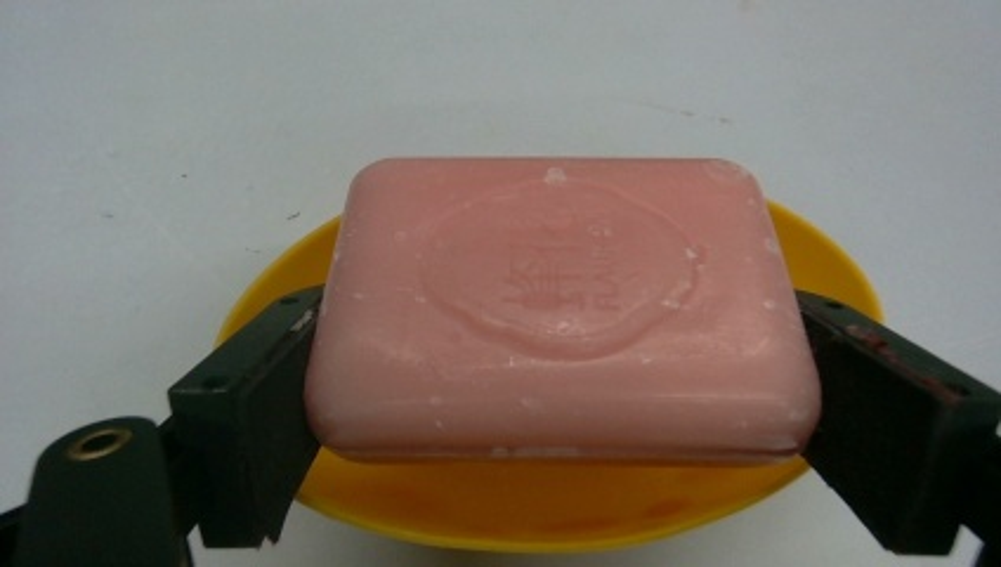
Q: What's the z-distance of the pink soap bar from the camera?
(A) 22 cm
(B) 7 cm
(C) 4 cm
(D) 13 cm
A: (B)
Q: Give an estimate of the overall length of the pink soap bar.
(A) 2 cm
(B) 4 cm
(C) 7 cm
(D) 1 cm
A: (C)
